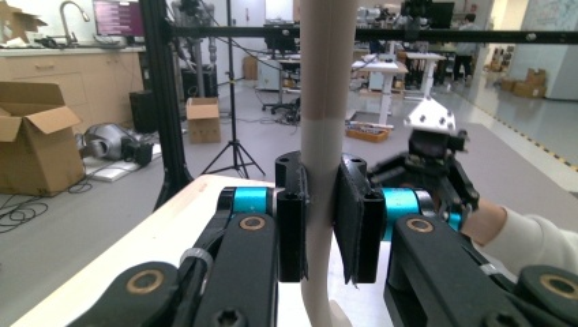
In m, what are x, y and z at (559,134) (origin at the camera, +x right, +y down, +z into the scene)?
(3.030, -0.308, 3.267)

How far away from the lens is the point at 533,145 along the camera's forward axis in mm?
2978

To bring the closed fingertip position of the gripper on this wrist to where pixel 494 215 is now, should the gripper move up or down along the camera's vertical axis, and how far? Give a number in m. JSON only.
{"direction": "down", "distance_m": 0.067}

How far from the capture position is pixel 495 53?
18.141 feet

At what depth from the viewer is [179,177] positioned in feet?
4.748

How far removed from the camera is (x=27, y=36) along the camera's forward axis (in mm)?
2320

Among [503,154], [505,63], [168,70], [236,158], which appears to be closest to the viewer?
[168,70]

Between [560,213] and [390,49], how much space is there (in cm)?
356.3

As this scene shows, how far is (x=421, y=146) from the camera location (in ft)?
1.120

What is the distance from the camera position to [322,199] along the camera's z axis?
0.096m

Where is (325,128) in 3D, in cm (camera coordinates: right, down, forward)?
(1.1, -1.0, 8.6)

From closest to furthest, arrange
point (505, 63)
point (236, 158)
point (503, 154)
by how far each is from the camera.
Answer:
point (236, 158) < point (503, 154) < point (505, 63)

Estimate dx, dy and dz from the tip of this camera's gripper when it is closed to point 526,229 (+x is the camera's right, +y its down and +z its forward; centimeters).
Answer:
(31.5, 8.6, 28.6)

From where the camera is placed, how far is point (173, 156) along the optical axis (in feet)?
4.602

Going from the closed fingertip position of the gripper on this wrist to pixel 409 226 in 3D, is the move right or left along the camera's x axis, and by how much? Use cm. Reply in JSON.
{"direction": "right", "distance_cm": 1.8}

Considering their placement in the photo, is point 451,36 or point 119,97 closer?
point 451,36

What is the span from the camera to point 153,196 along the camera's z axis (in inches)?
73.77

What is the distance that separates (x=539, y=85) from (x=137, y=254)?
20.431 ft

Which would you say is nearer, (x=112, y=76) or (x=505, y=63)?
(x=112, y=76)

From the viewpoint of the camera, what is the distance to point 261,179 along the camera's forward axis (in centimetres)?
205.0

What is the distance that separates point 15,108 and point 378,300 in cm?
242.0

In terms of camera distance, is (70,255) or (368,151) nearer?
(70,255)

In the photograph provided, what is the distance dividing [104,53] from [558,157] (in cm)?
425.5

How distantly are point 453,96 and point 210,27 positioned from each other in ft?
17.124

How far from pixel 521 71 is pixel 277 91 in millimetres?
4271

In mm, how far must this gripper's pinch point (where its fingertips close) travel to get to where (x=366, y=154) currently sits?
2642

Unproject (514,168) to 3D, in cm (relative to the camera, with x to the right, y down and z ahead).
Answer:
(187.4, 5.4, 242.0)
